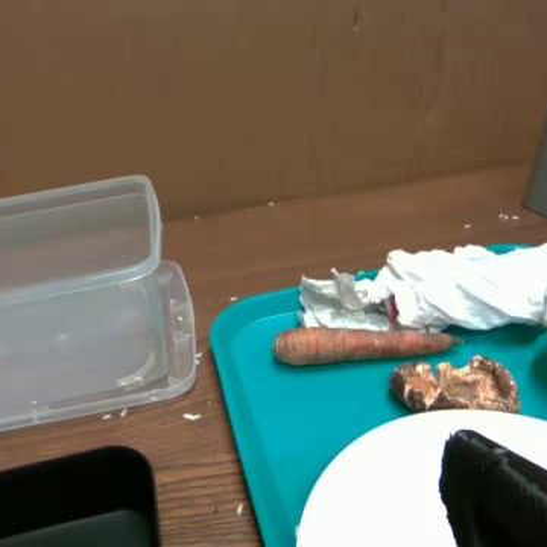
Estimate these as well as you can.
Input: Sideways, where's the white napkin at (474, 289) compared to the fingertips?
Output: right by 18.1 cm
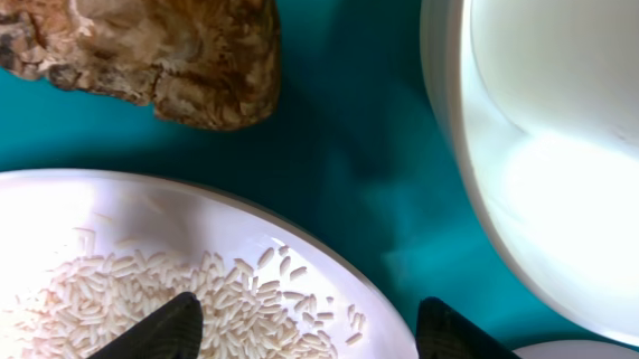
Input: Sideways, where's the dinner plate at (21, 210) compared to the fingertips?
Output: left by 7.3 cm
